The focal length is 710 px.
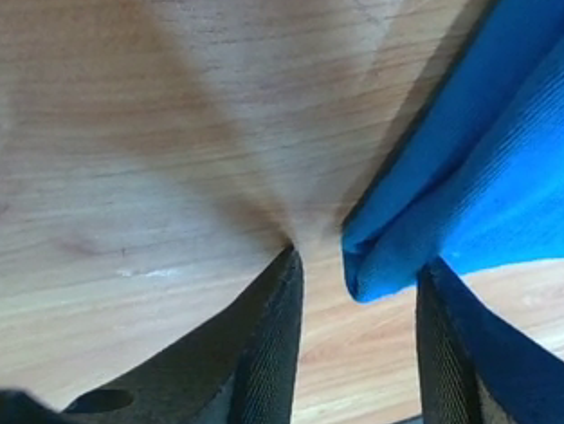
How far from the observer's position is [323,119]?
0.110 metres

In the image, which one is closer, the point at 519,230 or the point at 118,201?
the point at 118,201

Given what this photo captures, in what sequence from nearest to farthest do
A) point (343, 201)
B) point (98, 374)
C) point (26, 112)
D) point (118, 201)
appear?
point (26, 112) → point (118, 201) → point (343, 201) → point (98, 374)

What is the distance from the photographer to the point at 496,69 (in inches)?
3.95

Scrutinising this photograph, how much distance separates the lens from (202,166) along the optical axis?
0.365ft

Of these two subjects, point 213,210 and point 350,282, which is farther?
point 350,282

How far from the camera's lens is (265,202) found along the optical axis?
0.127m

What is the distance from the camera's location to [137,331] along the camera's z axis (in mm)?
162

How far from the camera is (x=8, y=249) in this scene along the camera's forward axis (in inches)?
4.57

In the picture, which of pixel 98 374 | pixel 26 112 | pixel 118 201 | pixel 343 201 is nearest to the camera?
pixel 26 112

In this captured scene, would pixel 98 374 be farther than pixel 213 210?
Yes

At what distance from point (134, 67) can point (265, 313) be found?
1.62 inches

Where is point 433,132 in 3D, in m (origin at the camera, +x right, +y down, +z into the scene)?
(0.025, -0.013, 0.114)

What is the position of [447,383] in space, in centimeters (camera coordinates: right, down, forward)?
(2.2, 2.3, 9.2)

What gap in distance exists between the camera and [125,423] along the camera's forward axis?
0.068 metres

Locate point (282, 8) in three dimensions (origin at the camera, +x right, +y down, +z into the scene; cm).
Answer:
(0.0, -2.5, 8.5)

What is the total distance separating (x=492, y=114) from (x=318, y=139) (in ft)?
0.093

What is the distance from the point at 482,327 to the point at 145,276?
67 mm

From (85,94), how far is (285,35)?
0.026 m

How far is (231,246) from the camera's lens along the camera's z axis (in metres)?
0.139

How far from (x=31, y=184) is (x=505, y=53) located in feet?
0.229

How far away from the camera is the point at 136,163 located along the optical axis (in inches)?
4.15

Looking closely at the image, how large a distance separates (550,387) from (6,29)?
0.072 meters
